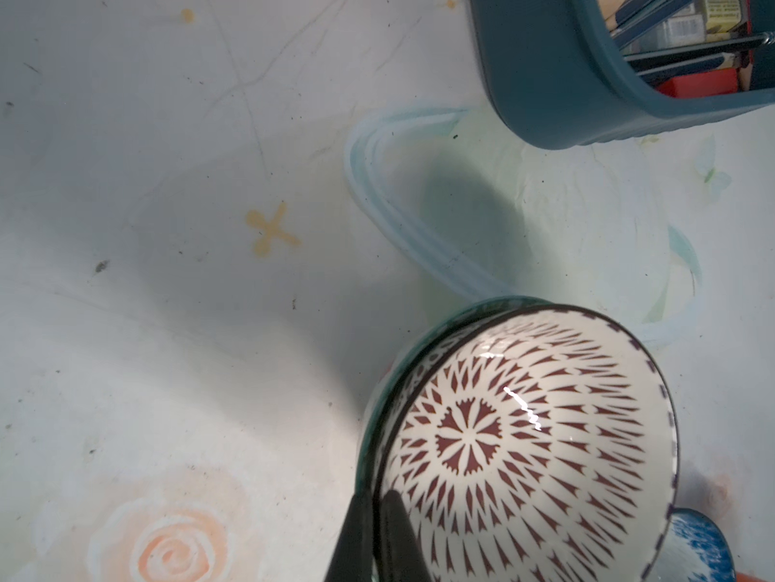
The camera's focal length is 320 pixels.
Question: How far apart are the fingertips and the white dark-lattice bowl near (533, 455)? Reply in plain English.
Answer: The distance separating the white dark-lattice bowl from the fingertips is 3.6 inches.

